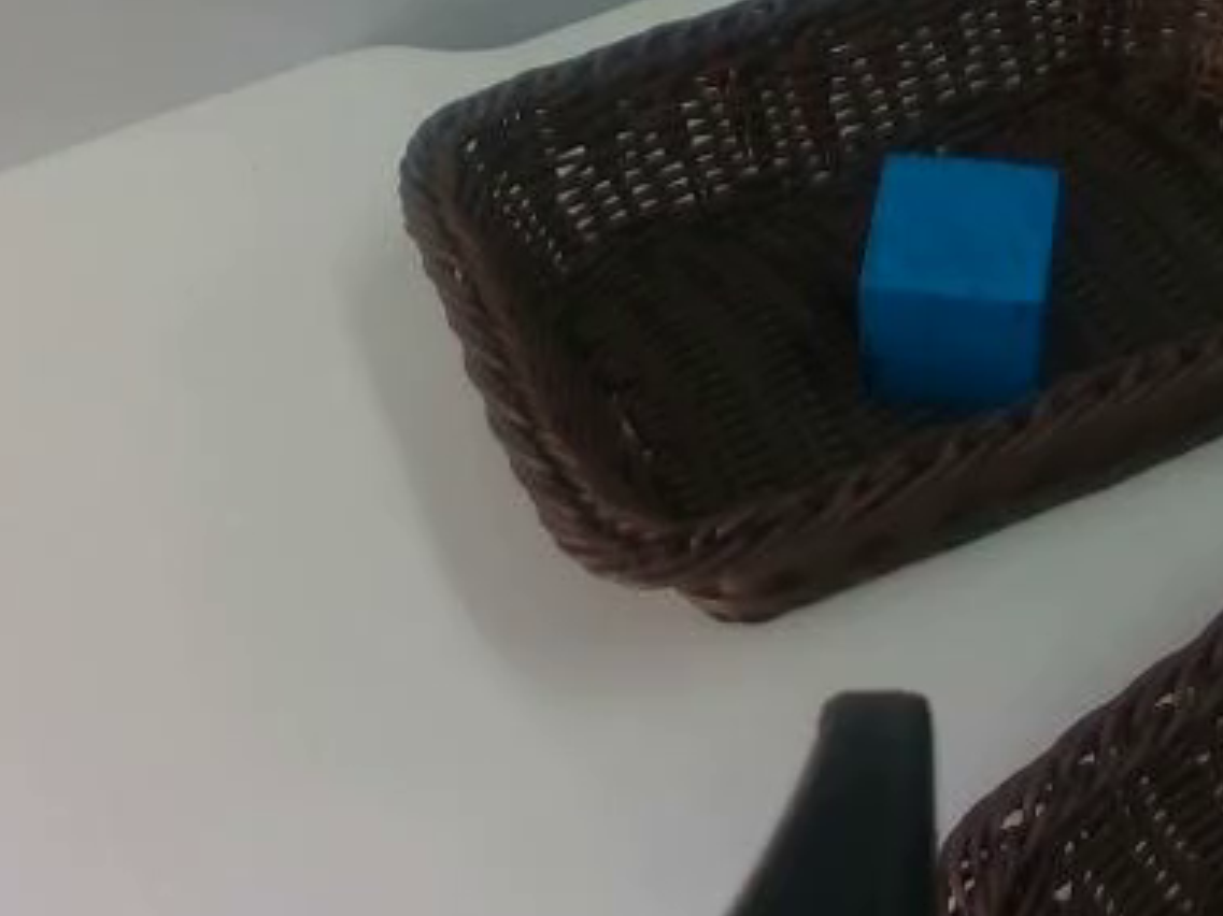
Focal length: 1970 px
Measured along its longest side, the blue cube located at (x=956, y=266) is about 0.068m.
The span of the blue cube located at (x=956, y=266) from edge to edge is 0.048m.
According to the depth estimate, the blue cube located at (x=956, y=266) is 0.523m from the camera.
